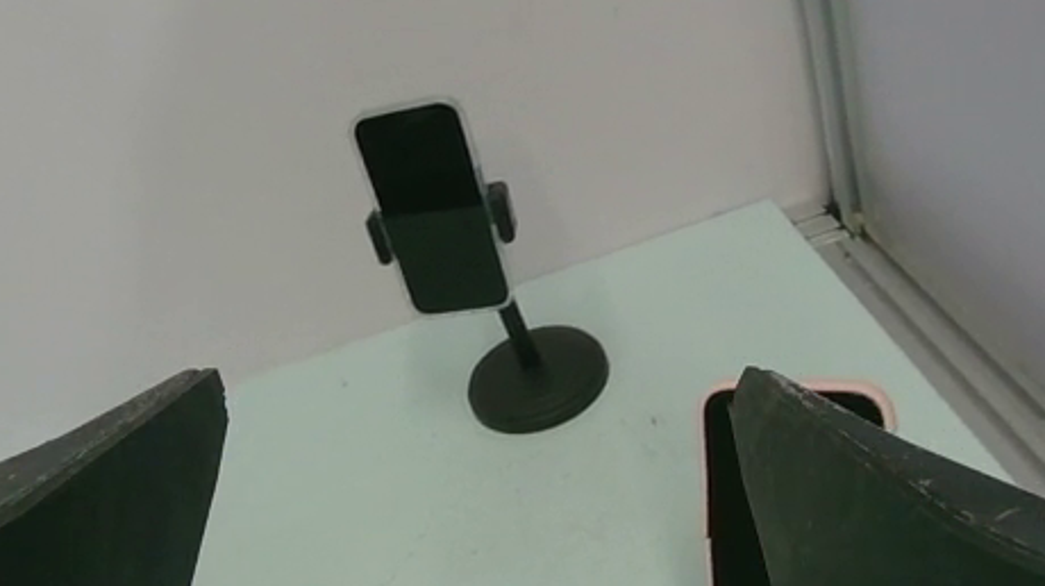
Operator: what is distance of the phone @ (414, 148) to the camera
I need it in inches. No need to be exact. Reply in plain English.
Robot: From where the picture was taken, the phone @ (414, 148) is about 21 in away.
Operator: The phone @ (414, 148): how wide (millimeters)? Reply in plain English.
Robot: The physical width of the phone @ (414, 148) comes out to 68 mm.
